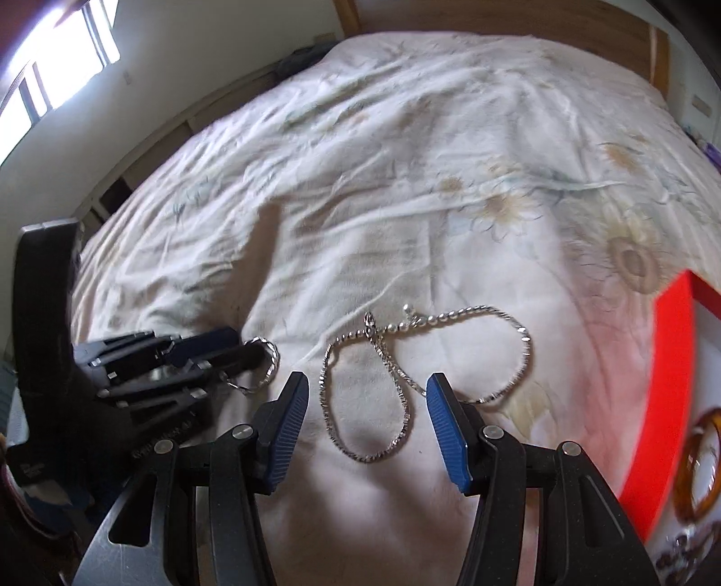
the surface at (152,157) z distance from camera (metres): 0.899
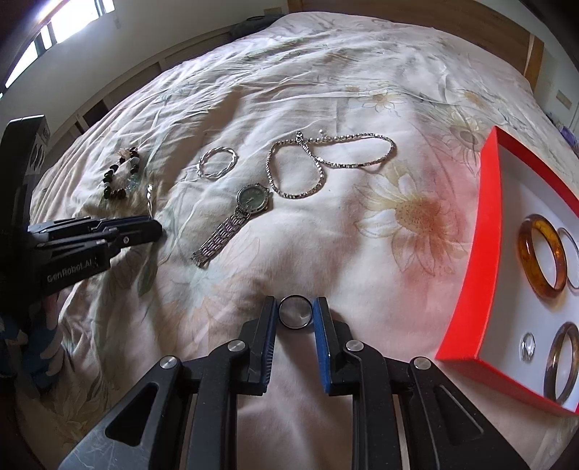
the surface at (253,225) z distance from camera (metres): 0.152
